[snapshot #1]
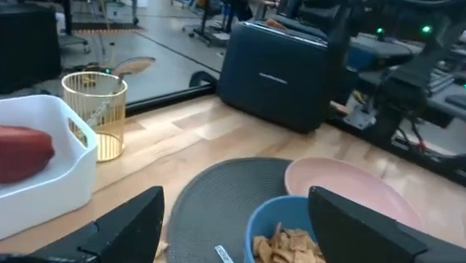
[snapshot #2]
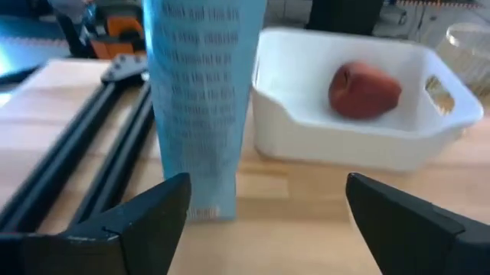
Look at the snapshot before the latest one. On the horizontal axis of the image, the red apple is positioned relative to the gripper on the left.
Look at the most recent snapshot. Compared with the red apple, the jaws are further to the left in the image.
